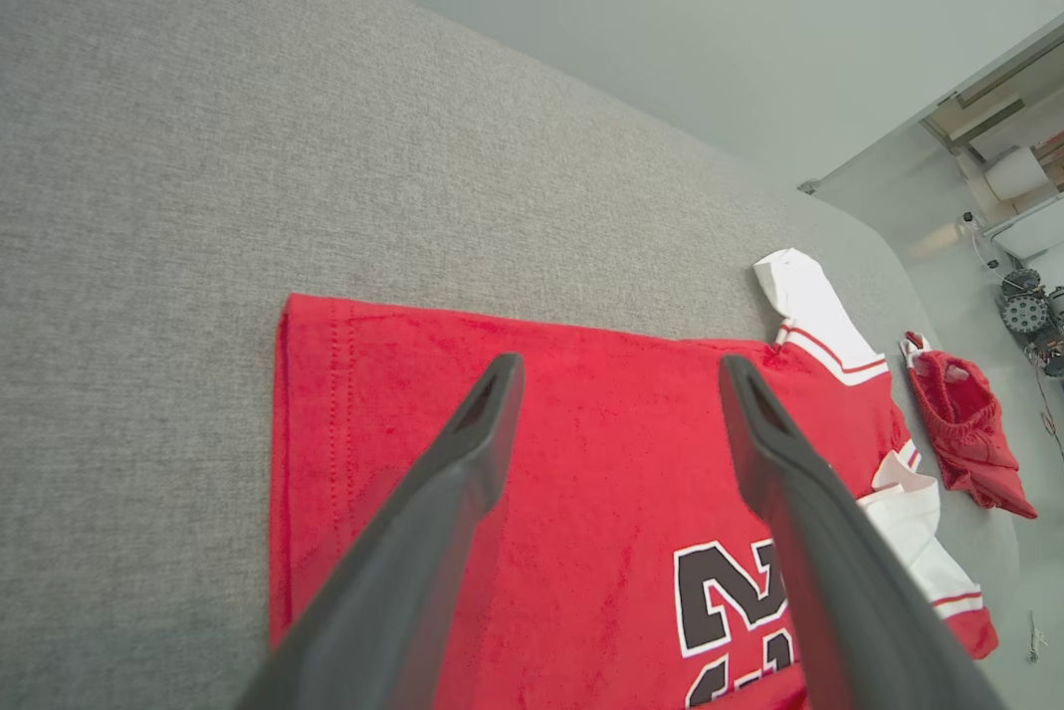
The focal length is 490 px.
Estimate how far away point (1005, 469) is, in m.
0.448
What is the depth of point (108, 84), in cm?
15.5
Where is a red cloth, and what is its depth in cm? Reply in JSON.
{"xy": [960, 409], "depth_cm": 43.6}
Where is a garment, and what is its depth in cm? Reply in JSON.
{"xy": [629, 618], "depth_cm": 19.1}
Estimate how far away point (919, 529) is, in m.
0.295
